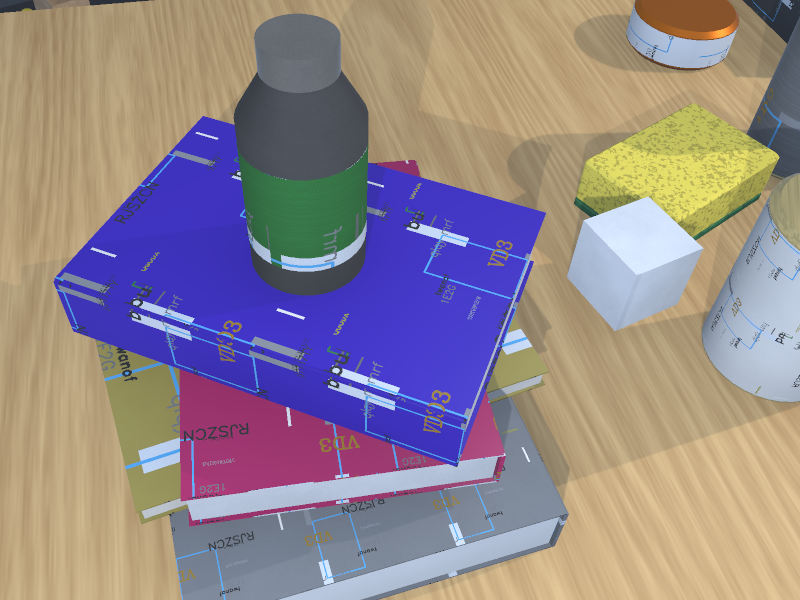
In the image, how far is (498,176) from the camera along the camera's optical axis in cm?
56.7

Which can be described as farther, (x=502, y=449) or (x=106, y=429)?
(x=106, y=429)

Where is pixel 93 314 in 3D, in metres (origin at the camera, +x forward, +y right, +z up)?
(0.355, -0.134, -0.006)

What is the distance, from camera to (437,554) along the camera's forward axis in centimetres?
35.6

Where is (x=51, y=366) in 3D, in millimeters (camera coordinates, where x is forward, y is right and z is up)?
(444, -190, -36)

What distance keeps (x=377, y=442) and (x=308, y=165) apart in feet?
0.396

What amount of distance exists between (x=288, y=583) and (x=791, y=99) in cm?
44.4

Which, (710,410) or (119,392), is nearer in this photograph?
(119,392)

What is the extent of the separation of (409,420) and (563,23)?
49.8 cm

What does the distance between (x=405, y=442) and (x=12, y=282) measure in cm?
28.2

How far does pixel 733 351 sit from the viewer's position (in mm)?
442

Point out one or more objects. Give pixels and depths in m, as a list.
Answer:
- can [682,32]: 0.642 m
- cube [632,262]: 0.450 m

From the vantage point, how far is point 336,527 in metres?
0.353

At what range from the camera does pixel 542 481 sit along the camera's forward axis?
373 millimetres

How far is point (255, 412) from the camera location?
349 millimetres

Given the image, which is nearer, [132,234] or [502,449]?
[502,449]

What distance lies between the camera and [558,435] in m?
0.430

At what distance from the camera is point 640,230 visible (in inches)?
18.38
